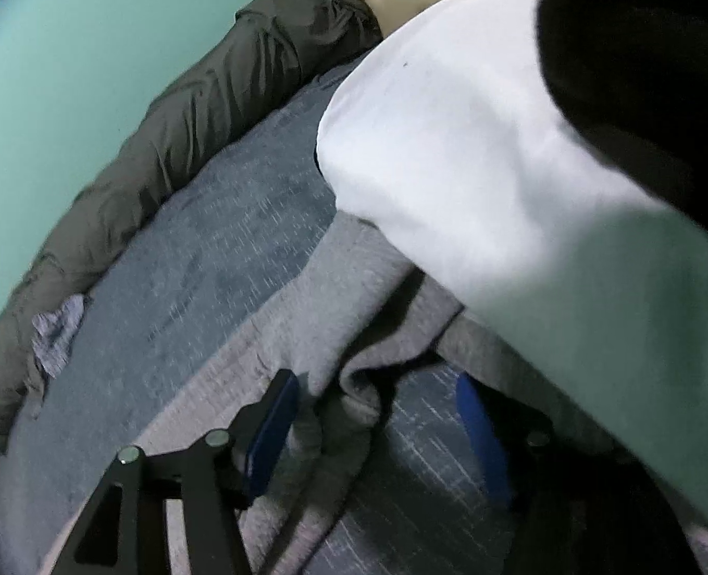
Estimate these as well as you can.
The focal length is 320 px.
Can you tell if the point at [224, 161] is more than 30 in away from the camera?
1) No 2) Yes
1) No
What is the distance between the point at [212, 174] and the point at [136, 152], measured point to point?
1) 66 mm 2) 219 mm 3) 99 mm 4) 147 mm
2) 219 mm
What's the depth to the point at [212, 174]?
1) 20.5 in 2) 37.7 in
1) 20.5 in
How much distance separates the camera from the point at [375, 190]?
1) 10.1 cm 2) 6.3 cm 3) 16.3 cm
1) 10.1 cm
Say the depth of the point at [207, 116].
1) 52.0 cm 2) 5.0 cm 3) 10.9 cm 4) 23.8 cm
1) 52.0 cm
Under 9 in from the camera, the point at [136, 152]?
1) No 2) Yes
1) No
